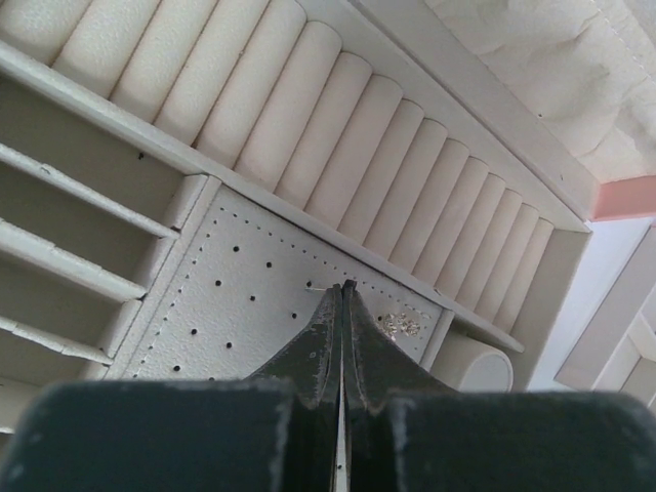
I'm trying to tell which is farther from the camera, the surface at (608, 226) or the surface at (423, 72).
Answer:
surface at (608, 226)
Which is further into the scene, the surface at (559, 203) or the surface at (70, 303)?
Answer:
surface at (559, 203)
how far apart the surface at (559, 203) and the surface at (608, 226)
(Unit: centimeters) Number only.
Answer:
19.3
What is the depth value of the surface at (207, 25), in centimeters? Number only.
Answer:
13.4
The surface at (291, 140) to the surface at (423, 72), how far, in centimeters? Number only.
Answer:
5.2
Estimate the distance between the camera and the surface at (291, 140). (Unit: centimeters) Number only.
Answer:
14.9
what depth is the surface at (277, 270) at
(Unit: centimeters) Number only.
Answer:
14.5
